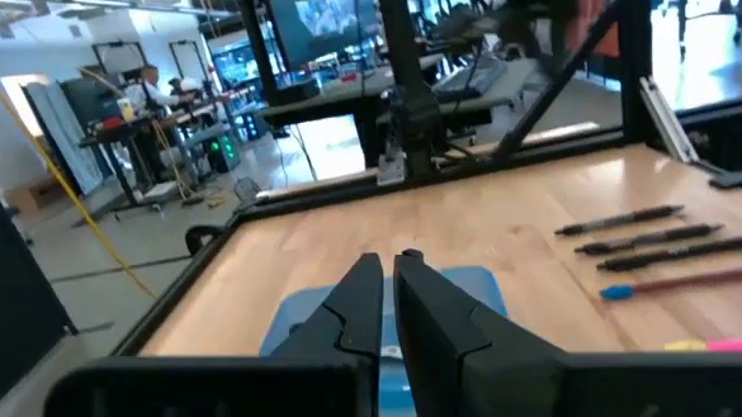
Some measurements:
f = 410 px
Input: quick check: the black pen at (632,263) left or right of the tool tip
Output: right
Input: Would the gripper still be short of the black pen at (632,263) after advancing 20 inches in the direction it points? Write 1 for yes and 0 for no.
Output: 0
